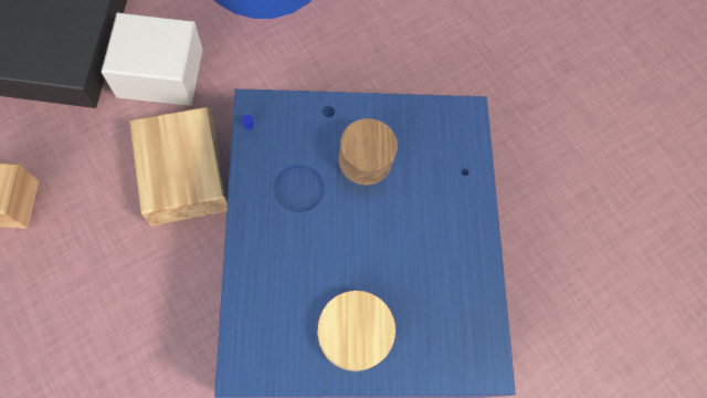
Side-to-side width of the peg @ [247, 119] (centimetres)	0.5
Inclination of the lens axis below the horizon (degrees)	70
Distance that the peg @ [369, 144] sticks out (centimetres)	1.9
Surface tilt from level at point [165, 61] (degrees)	0
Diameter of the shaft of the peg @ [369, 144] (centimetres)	2.7
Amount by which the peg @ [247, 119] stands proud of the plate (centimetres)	0.7
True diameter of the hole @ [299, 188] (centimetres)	2.5
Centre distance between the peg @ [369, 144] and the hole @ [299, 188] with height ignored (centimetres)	3.7
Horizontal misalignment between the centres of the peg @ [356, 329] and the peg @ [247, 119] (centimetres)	11.7
